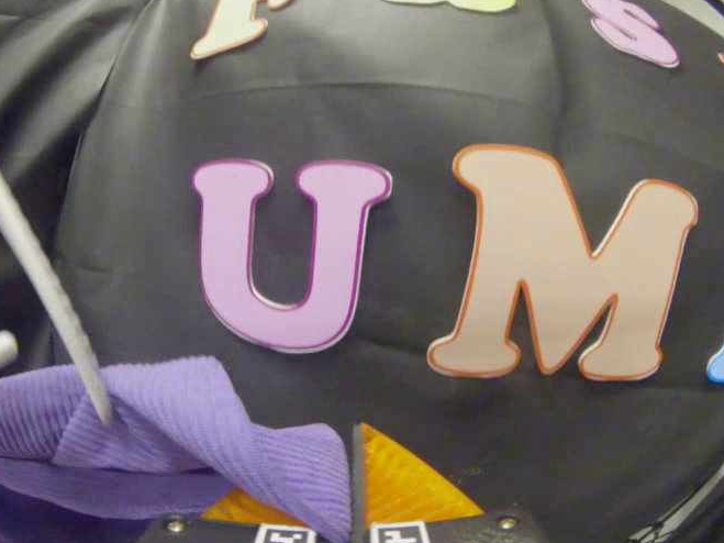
From the look of it, the spot at pixel x=414, y=345 is 0.383 m from the camera.
The depth of the spot at pixel x=432, y=157 is 0.374 m.
Measured point to point, the spot at pixel x=432, y=157 and the spot at pixel x=414, y=345 are 0.242 m apart.
